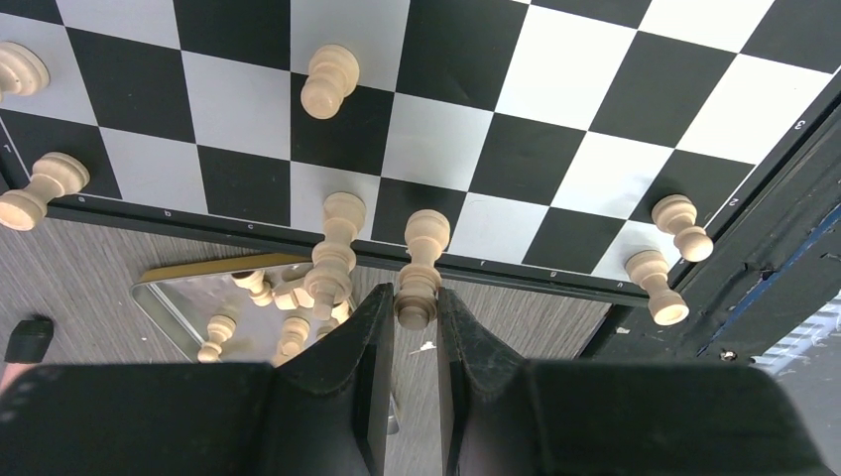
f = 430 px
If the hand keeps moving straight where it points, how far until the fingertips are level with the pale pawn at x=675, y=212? 3.5 centimeters.
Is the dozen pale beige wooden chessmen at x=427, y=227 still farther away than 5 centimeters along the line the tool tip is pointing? No.
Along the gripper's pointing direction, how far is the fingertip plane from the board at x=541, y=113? 5.0 centimeters.
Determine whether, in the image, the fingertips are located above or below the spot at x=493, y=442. Above.
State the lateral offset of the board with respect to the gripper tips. 4.6 centimeters to the right.
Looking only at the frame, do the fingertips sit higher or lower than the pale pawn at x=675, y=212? Lower.
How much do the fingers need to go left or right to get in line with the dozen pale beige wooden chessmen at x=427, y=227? 0.6 centimeters to the right.
